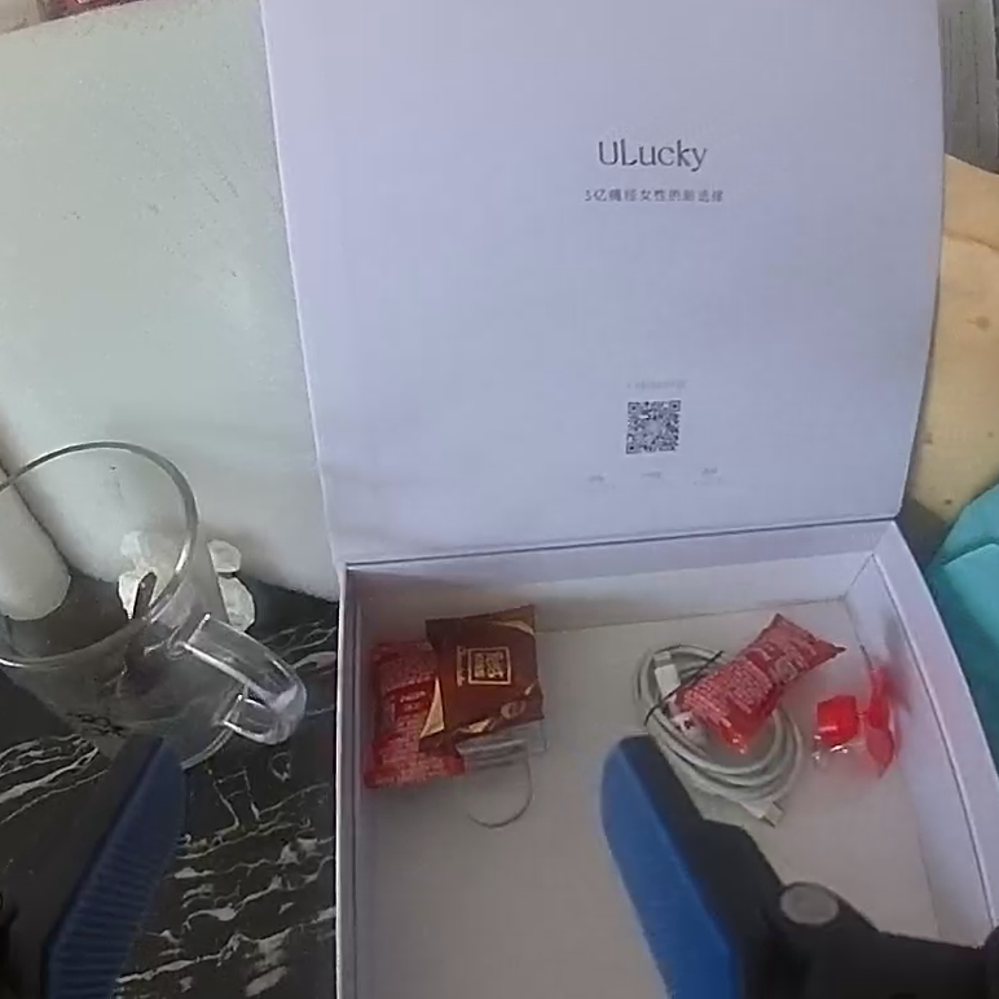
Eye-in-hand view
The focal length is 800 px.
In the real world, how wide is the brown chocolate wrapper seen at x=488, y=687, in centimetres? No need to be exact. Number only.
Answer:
4
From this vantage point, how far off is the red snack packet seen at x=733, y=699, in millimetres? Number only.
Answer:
271
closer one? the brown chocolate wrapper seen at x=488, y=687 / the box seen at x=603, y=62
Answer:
box
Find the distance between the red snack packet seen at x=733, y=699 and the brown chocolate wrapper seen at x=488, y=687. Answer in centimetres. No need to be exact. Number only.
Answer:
9
